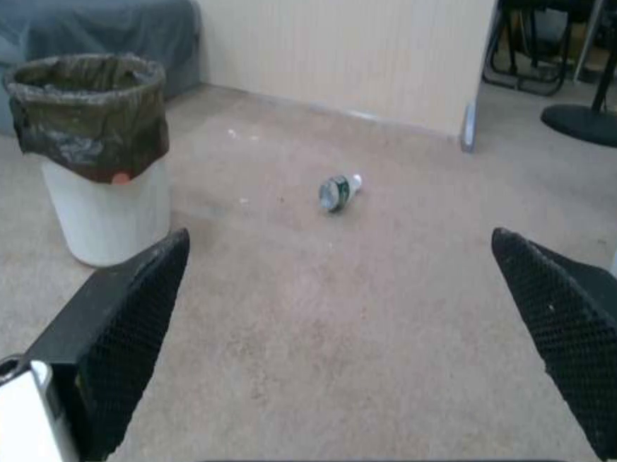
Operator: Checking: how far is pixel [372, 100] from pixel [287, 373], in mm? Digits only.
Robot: 1179
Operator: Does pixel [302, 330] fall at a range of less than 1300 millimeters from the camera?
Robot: Yes
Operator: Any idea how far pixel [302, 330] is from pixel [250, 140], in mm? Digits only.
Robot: 760
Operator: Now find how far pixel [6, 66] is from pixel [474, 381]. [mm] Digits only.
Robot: 1385
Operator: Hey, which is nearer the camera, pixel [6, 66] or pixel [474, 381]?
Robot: pixel [474, 381]
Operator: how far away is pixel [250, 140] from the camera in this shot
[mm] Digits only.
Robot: 1220
